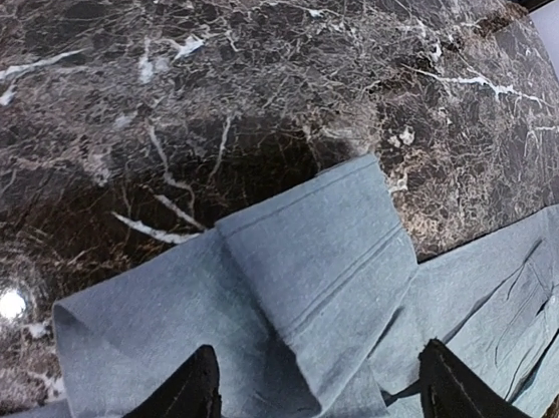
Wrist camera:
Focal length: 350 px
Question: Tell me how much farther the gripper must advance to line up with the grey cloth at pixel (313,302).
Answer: Around 0.050 meters to go.

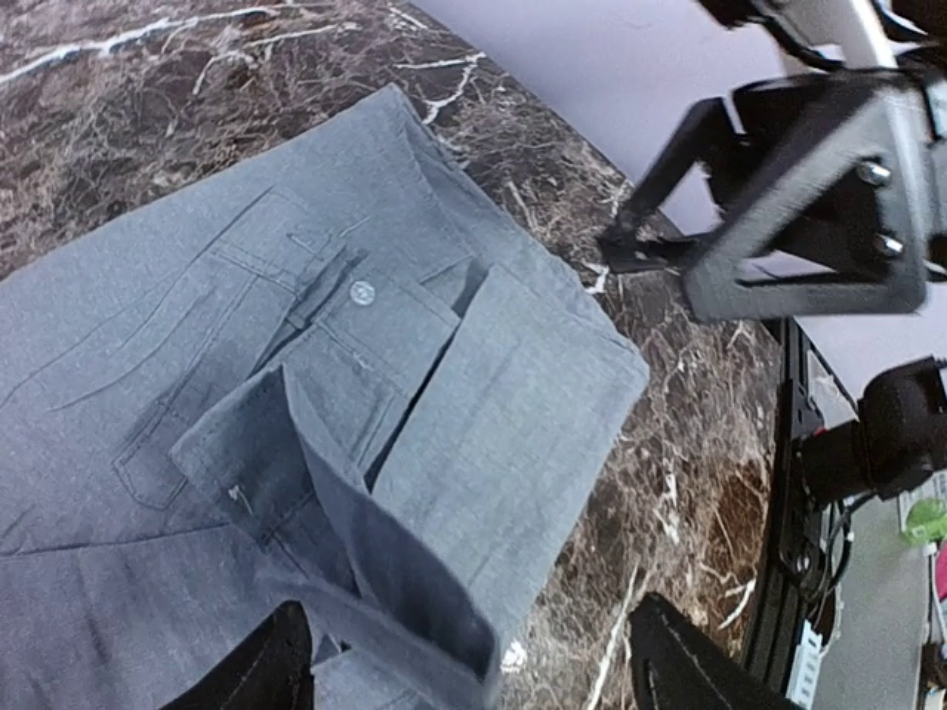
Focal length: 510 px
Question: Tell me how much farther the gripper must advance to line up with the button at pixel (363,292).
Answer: Around 0.153 meters to go.

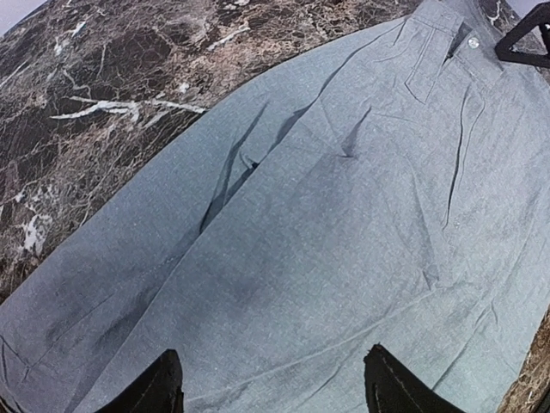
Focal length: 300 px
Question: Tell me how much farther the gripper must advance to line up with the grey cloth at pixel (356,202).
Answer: Around 0.106 meters to go.

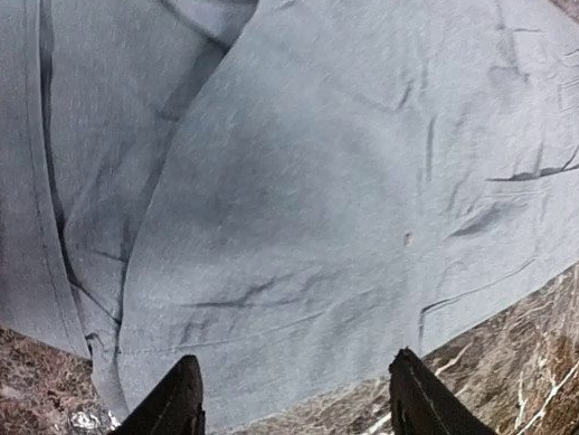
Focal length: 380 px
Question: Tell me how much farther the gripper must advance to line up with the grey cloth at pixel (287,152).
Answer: Around 0.107 meters to go.

